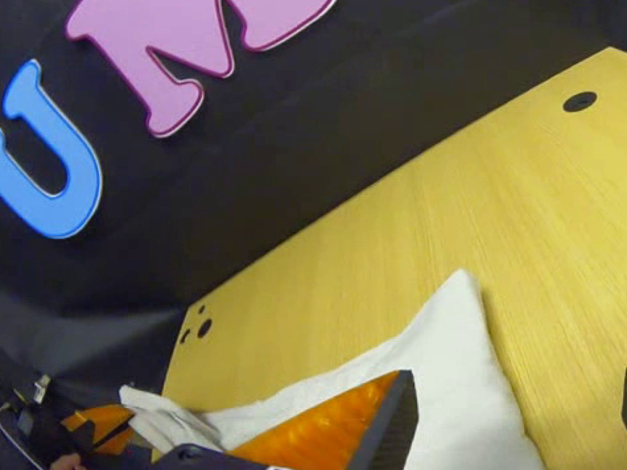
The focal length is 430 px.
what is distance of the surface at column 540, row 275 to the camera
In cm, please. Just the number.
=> 34.9
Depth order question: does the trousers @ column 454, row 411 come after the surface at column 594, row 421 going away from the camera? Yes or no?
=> Yes.
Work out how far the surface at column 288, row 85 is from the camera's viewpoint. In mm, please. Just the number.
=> 559
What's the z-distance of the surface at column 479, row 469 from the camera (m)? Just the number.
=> 0.256
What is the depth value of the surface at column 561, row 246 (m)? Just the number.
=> 0.350
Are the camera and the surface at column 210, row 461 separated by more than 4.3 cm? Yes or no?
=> Yes.
